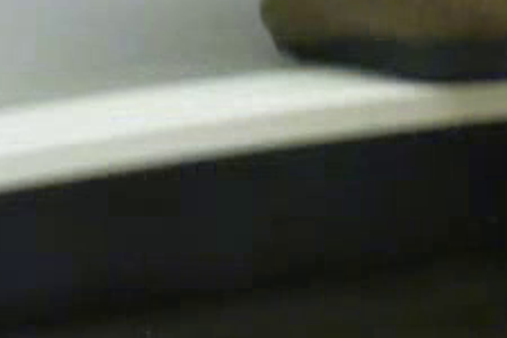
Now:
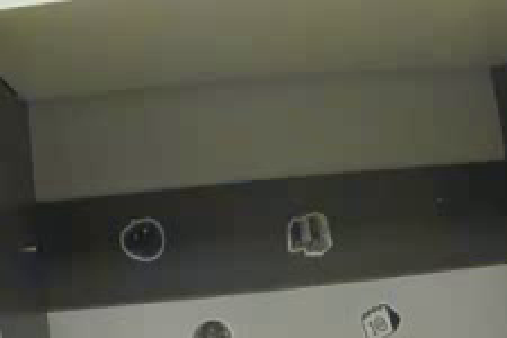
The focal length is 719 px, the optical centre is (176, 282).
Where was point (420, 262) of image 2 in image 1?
out of view
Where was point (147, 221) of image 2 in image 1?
out of view
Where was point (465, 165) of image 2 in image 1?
out of view
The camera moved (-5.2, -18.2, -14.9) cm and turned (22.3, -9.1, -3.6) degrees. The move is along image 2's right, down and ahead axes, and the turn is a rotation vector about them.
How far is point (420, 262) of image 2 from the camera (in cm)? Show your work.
Match in image 1: out of view, so can't triangulate
Depth by eye ≈ 69.4 cm
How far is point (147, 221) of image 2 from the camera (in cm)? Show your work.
Match in image 1: out of view, so can't triangulate
Depth by eye ≈ 69.4 cm
